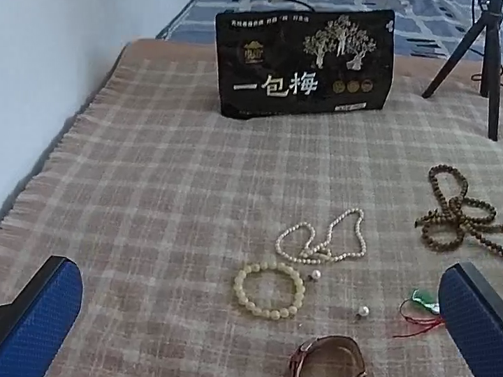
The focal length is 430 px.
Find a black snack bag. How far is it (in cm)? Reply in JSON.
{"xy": [304, 70], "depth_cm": 55.9}
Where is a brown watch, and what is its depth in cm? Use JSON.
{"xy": [329, 374], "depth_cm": 28.7}
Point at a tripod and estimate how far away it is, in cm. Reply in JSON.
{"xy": [492, 49], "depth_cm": 53.2}
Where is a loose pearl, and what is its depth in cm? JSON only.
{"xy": [362, 313], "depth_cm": 32.8}
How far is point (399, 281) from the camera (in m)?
0.355
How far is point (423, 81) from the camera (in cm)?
68.2
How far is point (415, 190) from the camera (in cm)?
45.4
